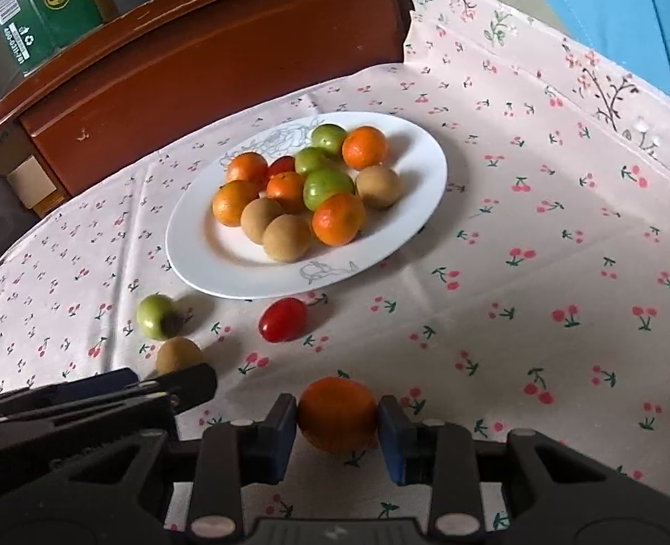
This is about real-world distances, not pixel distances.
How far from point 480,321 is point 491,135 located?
17.9 centimetres

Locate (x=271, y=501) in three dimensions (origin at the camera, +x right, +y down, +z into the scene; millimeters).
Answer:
(-27, 98, 158)

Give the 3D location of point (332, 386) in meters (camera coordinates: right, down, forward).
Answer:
(-0.001, 0.039, 0.138)

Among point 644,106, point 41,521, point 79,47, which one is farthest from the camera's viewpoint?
point 79,47

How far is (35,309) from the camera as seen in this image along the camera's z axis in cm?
31.7

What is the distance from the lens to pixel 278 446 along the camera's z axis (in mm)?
96

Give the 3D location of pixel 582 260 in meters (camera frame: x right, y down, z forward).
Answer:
(0.133, -0.009, 0.195)

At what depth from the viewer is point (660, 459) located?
0.12 meters

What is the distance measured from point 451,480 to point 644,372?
0.14 meters

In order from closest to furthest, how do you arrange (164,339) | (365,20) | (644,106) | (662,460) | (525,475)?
1. (525,475)
2. (662,460)
3. (644,106)
4. (164,339)
5. (365,20)

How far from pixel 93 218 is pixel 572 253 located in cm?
43.1

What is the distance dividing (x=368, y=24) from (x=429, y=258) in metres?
0.30

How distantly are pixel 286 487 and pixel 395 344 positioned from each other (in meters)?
0.08

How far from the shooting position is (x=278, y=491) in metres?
0.16

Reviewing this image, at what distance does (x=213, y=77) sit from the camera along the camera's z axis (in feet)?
1.29

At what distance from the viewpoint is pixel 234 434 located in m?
0.09

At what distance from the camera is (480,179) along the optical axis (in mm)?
267

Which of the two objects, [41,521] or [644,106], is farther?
[644,106]

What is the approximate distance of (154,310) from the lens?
0.23 metres

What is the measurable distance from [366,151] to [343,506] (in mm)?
219

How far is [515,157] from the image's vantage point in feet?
0.90

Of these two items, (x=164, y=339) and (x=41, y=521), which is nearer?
(x=41, y=521)
